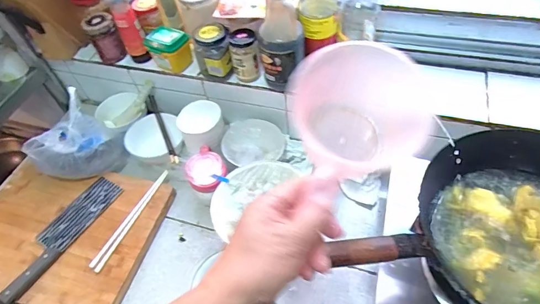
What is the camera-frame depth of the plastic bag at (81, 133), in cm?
78.2
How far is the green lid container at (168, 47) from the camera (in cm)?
79.8
